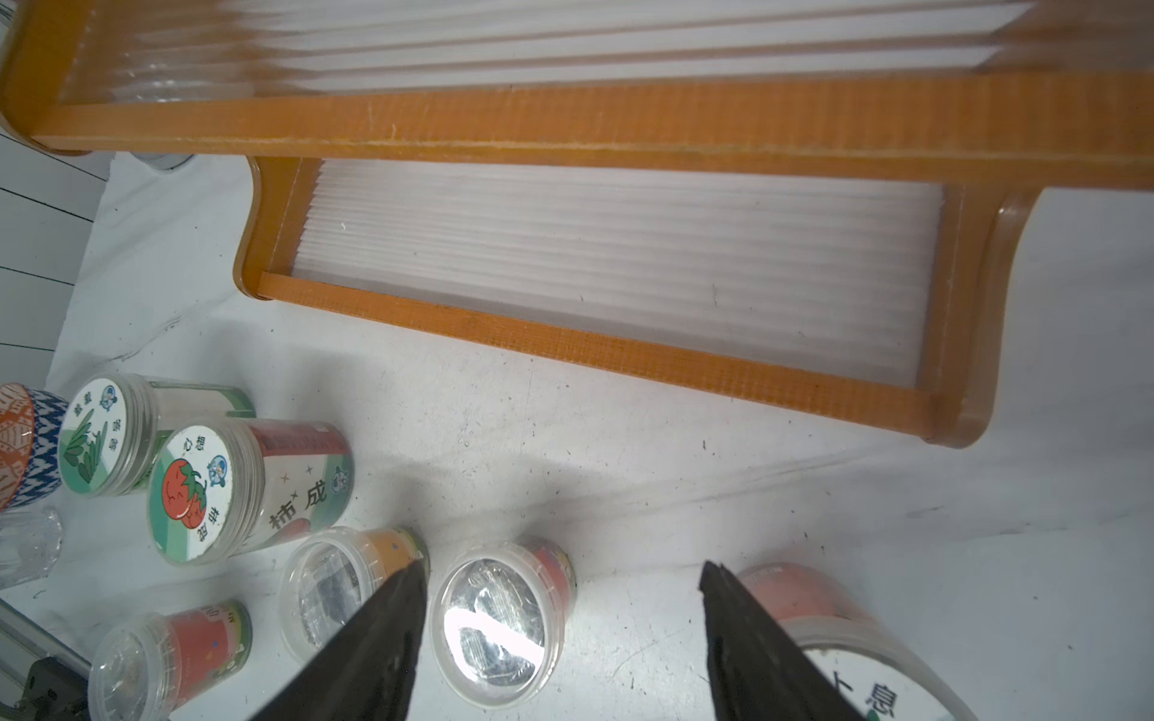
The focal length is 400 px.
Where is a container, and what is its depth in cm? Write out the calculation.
Position in the image: (250, 479)
Edges: (230, 419), (266, 546)
Span in pixels = √((266 - 230)² + (546 - 419)²) = 132 px
Physical span ≈ 8.1 cm
Depth = focal length × physical span / span in pixels = 400 × 8.1 / 132 = 24.5 cm
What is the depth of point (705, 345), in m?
0.244
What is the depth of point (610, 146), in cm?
11.9
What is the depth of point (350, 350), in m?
0.332
